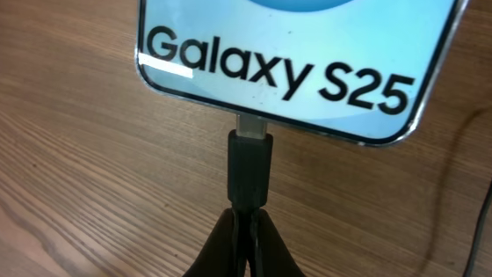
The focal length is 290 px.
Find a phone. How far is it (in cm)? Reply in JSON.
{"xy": [302, 43], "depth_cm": 6.5}
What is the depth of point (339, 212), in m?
0.269
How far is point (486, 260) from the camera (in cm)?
23.4
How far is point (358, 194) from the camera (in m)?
0.268
